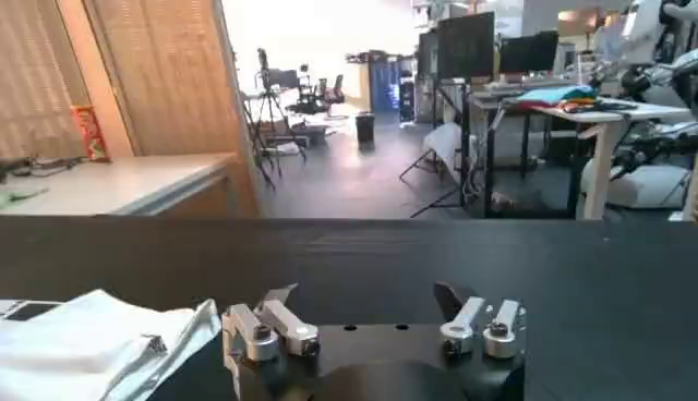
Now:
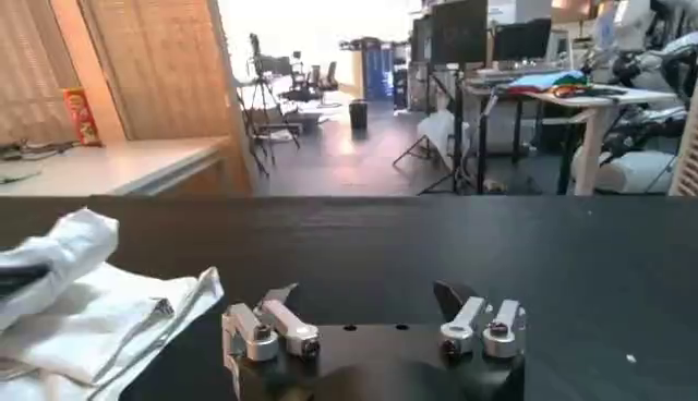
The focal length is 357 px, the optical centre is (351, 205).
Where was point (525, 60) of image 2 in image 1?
[532, 73]
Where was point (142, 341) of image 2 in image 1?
[132, 383]
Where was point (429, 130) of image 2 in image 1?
[435, 143]
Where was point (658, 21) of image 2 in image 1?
[667, 34]
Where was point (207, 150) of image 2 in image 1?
[213, 167]
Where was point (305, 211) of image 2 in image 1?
[309, 235]
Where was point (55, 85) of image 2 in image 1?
[67, 100]
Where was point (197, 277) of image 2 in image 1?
[194, 309]
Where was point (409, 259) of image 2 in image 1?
[416, 290]
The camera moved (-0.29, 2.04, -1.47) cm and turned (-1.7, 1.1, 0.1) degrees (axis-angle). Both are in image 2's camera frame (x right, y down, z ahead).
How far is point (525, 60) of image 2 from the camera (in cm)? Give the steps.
In image 1: (532, 73)
Lens distortion: small
Without the rotation = (532, 73) rotated by (1.7, -1.1, -0.1) degrees = (525, 62)
Parallax in y = 62 - 60 = 2 px, too small to triangulate
Estimated depth ≈ 372.3 cm
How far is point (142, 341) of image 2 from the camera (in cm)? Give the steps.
In image 1: (132, 383)
Lens distortion: small
Without the rotation = (132, 383) rotated by (1.7, -1.1, -0.1) degrees = (126, 372)
Parallax in y = 372 - 341 = 31 px
Pixels from centre = 372 - 205 = 167 px
Depth = (focal length * move down - pixels from centre * move ahead) / parallax = (357 * 2.04 - 167 * (-1.47)) / 31 = (728.28 - (-245.49)) / 31 = 973.77 / 31 = 31.4 cm
